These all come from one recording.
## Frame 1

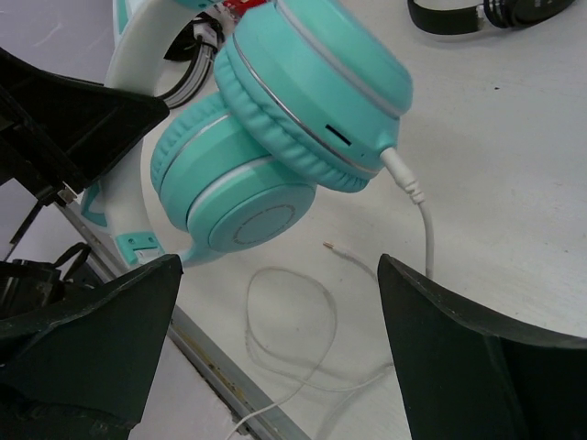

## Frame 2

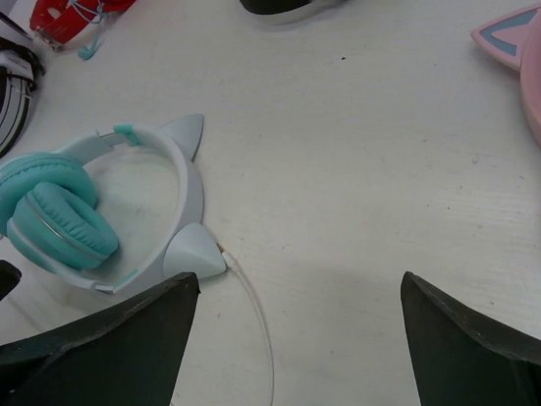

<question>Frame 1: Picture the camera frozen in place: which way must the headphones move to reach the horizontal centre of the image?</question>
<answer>left</answer>
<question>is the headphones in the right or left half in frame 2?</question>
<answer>left</answer>
